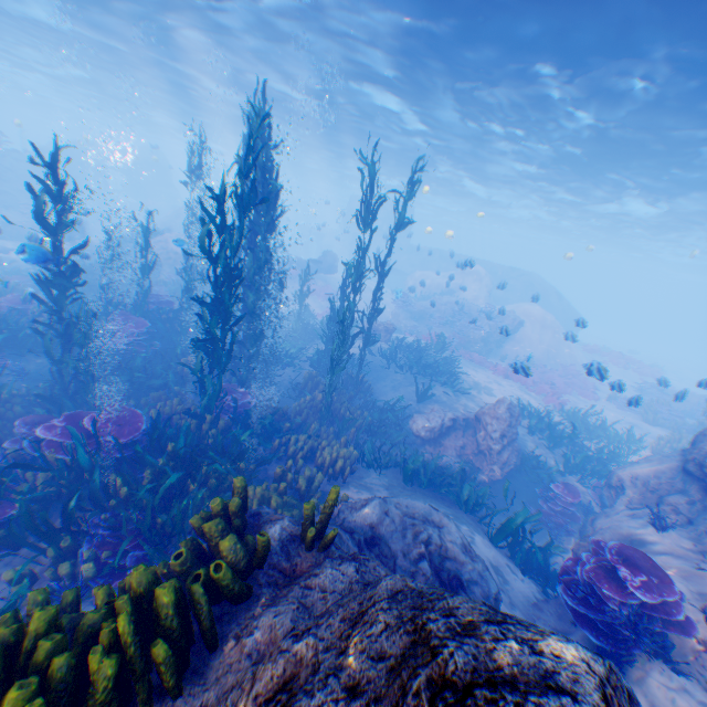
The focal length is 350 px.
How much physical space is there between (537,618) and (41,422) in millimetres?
10097

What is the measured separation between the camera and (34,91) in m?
39.0

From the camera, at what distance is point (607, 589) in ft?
16.2

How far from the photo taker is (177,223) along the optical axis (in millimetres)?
32688

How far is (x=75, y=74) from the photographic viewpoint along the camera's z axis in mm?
28031

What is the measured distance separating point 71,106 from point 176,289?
4357 centimetres

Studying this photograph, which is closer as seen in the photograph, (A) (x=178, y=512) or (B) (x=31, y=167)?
(A) (x=178, y=512)

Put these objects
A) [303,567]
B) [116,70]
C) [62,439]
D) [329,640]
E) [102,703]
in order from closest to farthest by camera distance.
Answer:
[329,640] → [102,703] → [303,567] → [62,439] → [116,70]

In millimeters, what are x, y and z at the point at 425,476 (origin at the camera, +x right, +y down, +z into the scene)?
(1839, 3130, 8984)

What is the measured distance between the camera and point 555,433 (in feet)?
46.0

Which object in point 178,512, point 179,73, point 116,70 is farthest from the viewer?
point 116,70

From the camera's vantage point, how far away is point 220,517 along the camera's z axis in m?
3.64

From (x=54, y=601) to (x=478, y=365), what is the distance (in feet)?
65.1

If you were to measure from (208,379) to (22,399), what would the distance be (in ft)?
18.1

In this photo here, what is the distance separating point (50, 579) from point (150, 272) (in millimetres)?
9236

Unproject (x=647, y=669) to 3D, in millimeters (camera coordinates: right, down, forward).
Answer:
(3917, 4211, 4703)

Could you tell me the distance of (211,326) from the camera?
25.0 feet

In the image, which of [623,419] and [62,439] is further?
[623,419]

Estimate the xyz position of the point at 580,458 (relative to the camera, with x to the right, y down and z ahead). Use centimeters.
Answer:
(770, 358, 1199)

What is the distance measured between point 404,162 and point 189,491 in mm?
31848

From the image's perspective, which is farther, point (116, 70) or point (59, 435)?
point (116, 70)

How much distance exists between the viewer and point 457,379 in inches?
600

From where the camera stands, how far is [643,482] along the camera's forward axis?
9.62m
